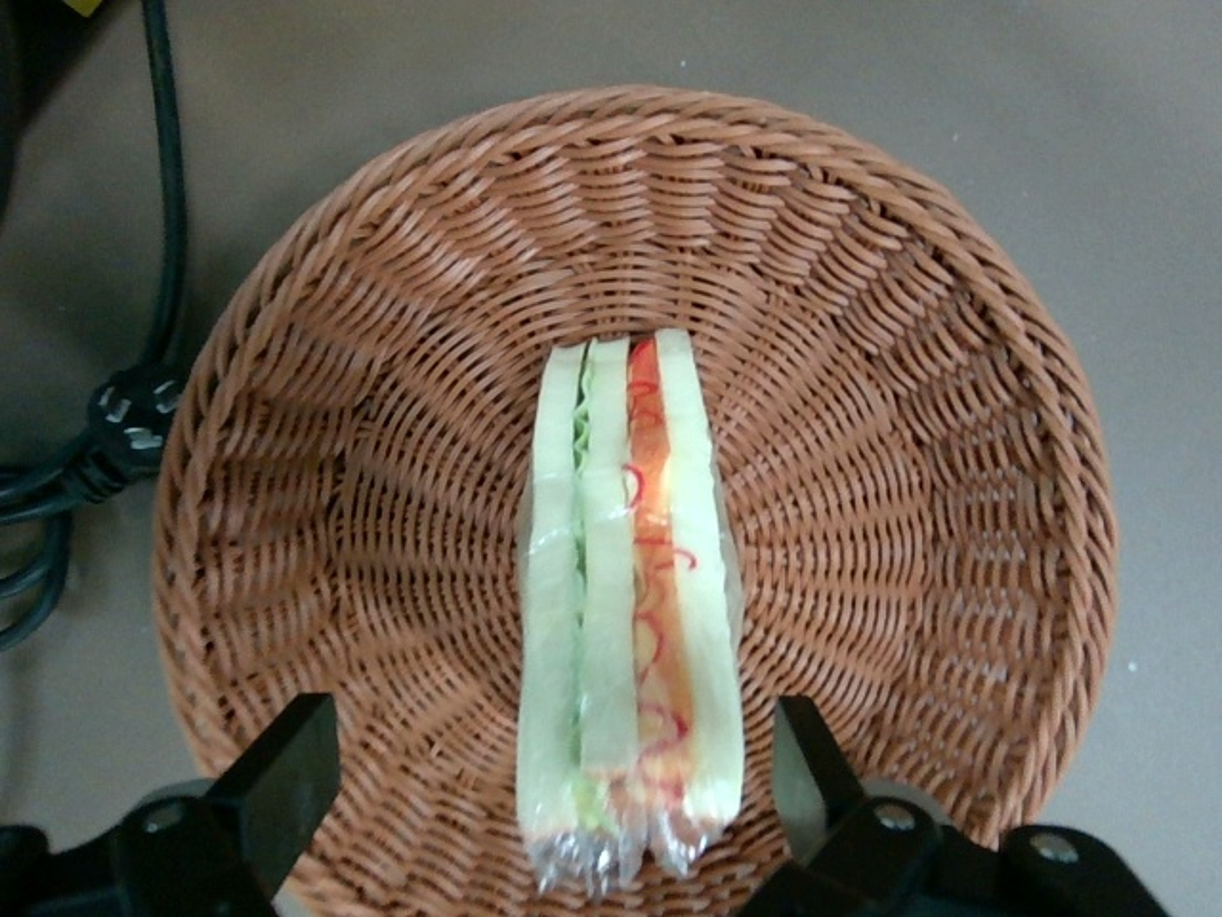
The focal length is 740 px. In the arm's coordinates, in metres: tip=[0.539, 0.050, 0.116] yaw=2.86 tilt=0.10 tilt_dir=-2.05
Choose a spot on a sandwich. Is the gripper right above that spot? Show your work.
Sandwich: pixel (627, 612)
Where the gripper would land: (561, 705)
Offset right in the picture ~ 0.016 m
Offset up in the picture ~ 0.017 m
Picture right, in the arm's axes = (cos(yaw), sin(yaw)) = (cos(2.86), sin(2.86)) = (-0.961, 0.278)
Picture up, in the arm's axes = (-sin(yaw), cos(yaw)) = (-0.278, -0.961)
Move = offset right * picture right + offset up * picture up = 0.016 * (-0.961, 0.278) + 0.017 * (-0.278, -0.961) = (-0.020, -0.012) m
Target = tip + move = (0.539, 0.050) + (-0.020, -0.012) = (0.519, 0.038) m
Length of the move = sqrt((-0.020)**2 + (-0.012)**2) = 0.023 m
Lined up (within 0.02 m)? 0.023 >= 0.02, so no
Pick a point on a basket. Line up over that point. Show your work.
Basket: pixel (917, 342)
Where the gripper would land: (561, 705)
Offset right in the picture ~ 0.116 m
Offset up in the picture ~ 0.087 m
Picture right, in the arm's axes = (cos(yaw), sin(yaw)) = (cos(2.86), sin(2.86)) = (-0.961, 0.278)
Picture up, in the arm's axes = (-sin(yaw), cos(yaw)) = (-0.278, -0.961)
Move = offset right * picture right + offset up * picture up = 0.116 * (-0.961, 0.278) + 0.087 * (-0.278, -0.961) = (-0.136, -0.051) m
Target = tip + move = (0.539, 0.050) + (-0.136, -0.051) = (0.403, -0.001) m
Length of the move = sqrt((-0.136)**2 + (-0.051)**2) = 0.145 m
Already lined up (within 0.02 m)? 0.145 >= 0.02, so no
